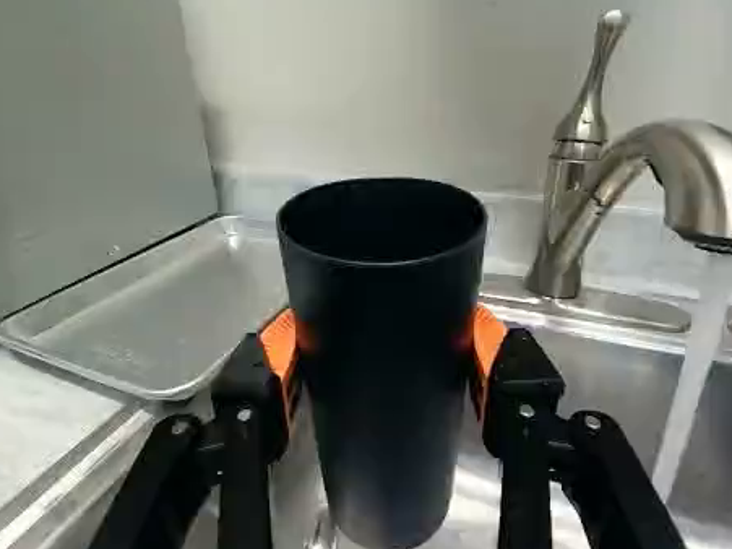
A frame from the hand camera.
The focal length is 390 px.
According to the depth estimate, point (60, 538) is 0.236 metres from the camera.
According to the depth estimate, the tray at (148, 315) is 0.424 metres from the camera.
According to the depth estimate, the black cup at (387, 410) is 0.142 metres from the camera.
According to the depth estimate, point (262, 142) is 0.589 metres from the camera.
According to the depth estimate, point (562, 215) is 0.351 metres from the camera.
